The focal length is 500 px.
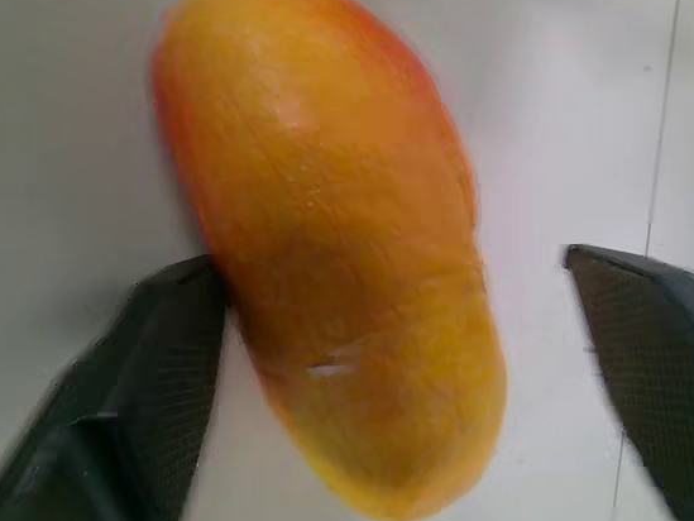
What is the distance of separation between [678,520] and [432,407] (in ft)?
0.118

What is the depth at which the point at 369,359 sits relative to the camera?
77 mm

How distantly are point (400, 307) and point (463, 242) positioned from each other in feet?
0.058

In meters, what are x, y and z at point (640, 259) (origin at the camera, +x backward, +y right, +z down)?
(-0.080, 0.048, 0.000)

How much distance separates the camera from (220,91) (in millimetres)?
71

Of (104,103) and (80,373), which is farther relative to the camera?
(104,103)

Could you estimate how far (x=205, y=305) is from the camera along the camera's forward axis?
0.083m

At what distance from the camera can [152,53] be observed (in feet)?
0.283

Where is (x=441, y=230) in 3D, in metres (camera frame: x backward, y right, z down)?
(-0.080, 0.015, -0.005)

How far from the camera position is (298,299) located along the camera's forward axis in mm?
76

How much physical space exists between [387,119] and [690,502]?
0.067 meters

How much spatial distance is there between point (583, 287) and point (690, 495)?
0.036m

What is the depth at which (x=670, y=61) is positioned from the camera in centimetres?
21.9

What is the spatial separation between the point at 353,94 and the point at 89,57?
4.6 cm

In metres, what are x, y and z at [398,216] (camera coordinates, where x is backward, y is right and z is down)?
(-0.075, 0.008, -0.007)

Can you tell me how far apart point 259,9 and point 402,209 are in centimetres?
3.6

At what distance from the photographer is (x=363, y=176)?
0.237 ft

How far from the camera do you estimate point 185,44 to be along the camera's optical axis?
0.073 m

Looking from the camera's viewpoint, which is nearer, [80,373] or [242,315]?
[80,373]

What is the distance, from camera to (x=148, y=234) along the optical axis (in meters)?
0.092
